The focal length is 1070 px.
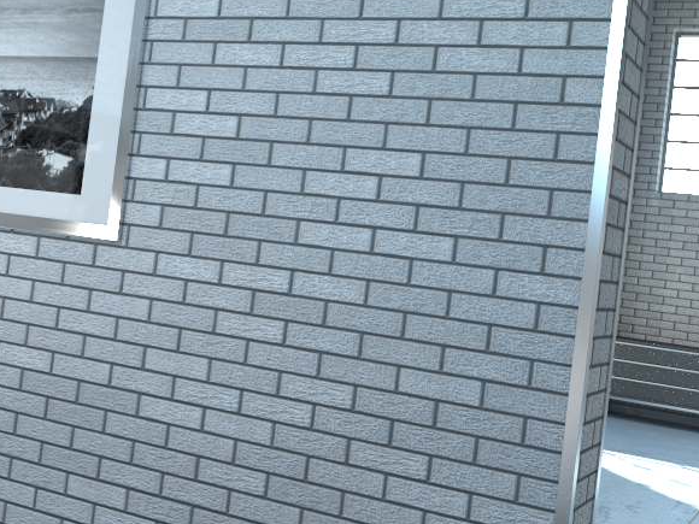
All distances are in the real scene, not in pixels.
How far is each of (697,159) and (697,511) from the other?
15.5 ft

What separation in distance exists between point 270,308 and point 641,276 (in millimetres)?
7313

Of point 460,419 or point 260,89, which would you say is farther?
point 260,89

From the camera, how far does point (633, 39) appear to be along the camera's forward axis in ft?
9.08

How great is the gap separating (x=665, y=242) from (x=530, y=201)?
24.1 ft

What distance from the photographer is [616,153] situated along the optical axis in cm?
273

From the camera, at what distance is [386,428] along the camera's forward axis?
2.88 m

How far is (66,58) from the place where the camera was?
339 centimetres

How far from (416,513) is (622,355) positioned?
22.4 ft

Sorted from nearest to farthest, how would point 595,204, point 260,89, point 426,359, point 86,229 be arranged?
point 595,204 → point 426,359 → point 260,89 → point 86,229

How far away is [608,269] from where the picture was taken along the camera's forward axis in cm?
278

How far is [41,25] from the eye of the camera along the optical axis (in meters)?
3.44

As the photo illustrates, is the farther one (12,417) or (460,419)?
(12,417)

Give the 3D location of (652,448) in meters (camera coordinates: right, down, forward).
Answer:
(2.18, 1.34, 7.88)

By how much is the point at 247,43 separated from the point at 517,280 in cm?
107

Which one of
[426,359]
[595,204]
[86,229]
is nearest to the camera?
[595,204]

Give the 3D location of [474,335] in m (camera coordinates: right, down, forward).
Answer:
(0.32, 0.19, 2.78)

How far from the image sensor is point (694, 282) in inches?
377

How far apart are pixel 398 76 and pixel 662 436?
6.41m

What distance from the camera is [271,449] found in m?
3.02

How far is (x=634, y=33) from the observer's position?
9.10 ft

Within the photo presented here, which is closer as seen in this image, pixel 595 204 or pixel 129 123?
pixel 595 204

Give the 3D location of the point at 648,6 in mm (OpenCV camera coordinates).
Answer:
(804, -688, 2890)
